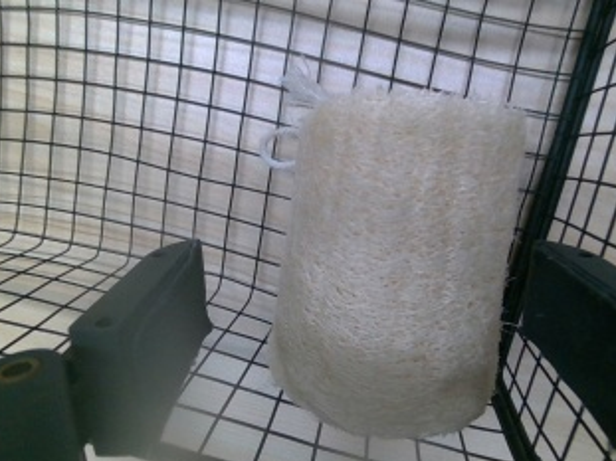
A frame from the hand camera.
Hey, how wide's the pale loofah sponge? 49 millimetres
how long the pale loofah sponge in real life 78 millimetres
